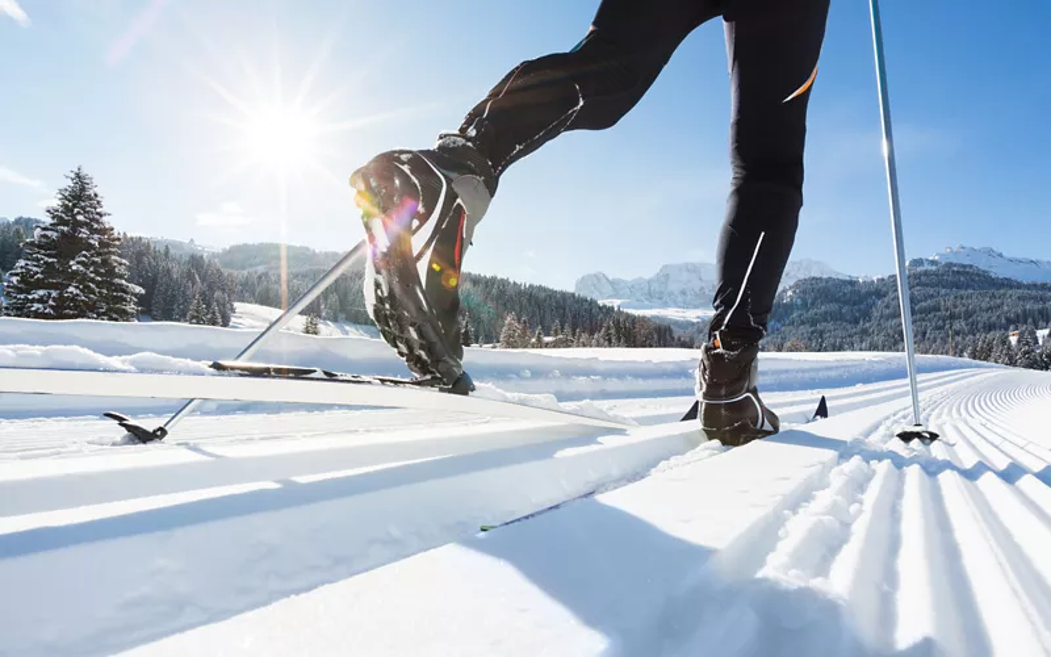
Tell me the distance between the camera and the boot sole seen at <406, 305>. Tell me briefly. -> The camera is 81.6cm from the boot sole seen at <406, 305>.
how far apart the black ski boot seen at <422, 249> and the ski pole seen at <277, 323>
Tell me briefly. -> Somewhere around 22.3cm.
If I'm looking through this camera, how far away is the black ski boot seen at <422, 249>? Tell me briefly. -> Close to 81.8cm.
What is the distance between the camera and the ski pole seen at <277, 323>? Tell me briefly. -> The ski pole seen at <277, 323> sits about 86.4cm away.
